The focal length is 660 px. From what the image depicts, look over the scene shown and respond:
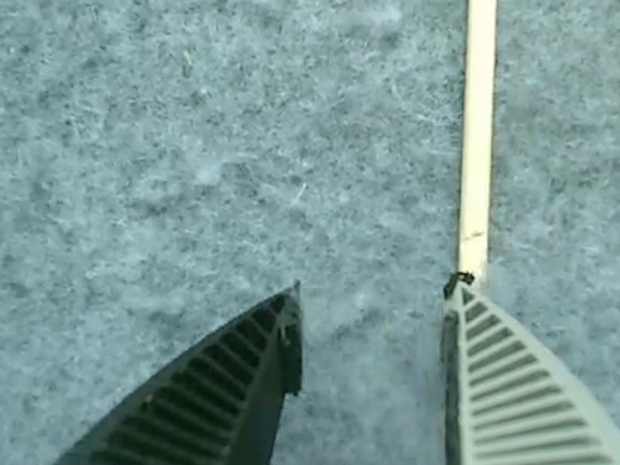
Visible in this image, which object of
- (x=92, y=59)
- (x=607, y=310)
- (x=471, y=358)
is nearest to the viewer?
(x=471, y=358)

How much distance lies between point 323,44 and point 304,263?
0.154 ft

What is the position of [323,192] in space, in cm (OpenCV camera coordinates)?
(0.3, -0.8, 13.8)

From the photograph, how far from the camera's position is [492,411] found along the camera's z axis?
95mm

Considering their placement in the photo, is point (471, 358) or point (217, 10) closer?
point (471, 358)

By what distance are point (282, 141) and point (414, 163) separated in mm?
28

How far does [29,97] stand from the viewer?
15.1 centimetres

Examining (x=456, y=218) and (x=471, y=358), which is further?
(x=456, y=218)

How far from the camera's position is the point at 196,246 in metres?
0.142

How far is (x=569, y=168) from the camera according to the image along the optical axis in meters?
0.131

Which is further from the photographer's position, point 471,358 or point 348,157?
point 348,157

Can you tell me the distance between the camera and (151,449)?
3.48 inches

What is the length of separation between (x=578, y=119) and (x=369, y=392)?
0.069 m

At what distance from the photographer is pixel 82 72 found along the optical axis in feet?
0.489

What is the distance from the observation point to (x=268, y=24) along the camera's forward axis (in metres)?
0.142

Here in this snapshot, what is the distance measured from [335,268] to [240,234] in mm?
22

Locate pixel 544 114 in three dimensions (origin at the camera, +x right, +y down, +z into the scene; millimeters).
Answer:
(47, -24, 132)

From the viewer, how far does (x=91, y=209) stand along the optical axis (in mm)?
147

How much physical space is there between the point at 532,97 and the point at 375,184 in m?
0.036

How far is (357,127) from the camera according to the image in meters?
0.138

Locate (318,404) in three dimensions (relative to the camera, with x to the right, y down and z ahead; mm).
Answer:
(2, 35, 136)

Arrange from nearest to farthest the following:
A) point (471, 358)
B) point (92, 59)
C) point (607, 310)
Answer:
1. point (471, 358)
2. point (607, 310)
3. point (92, 59)
